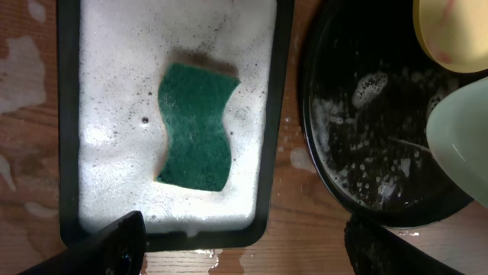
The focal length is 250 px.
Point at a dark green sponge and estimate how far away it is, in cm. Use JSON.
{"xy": [195, 88], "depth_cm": 23.4}
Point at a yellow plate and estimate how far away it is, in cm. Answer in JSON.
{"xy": [450, 20], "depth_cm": 30.0}
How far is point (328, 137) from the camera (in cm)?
29.6
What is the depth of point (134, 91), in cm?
22.8
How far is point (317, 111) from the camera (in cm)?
28.7
